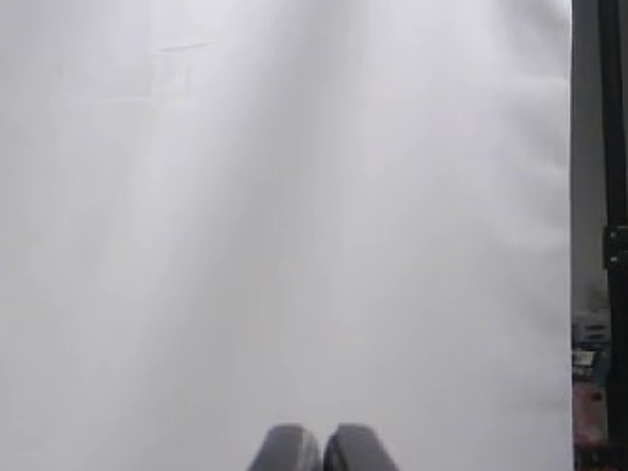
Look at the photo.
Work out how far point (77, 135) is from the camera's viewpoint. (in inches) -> 28.9in
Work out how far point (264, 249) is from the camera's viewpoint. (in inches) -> 29.4in
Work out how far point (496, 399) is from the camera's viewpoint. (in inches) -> 29.7in
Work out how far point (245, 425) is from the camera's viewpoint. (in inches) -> 29.2in
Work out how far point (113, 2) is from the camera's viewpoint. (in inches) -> 29.1in
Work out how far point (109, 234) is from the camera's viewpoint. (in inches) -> 28.9in
